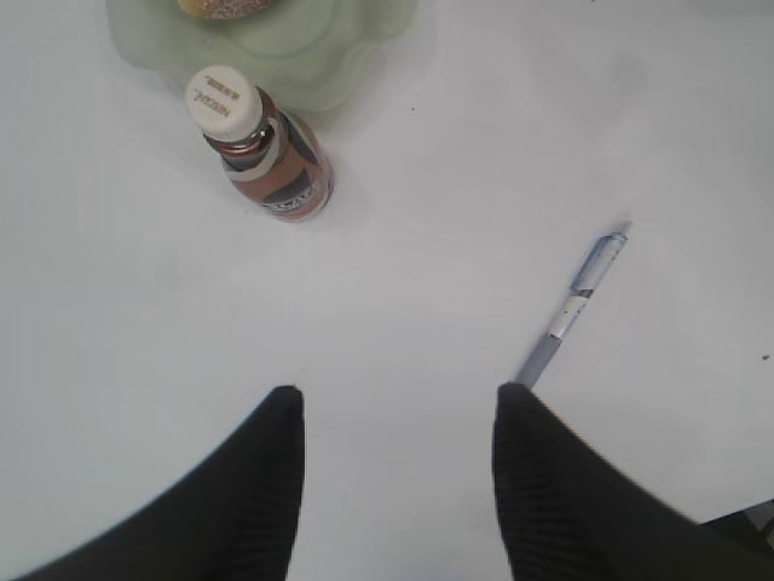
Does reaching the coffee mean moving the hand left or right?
Left.

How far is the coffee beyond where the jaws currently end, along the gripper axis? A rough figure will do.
21 cm.

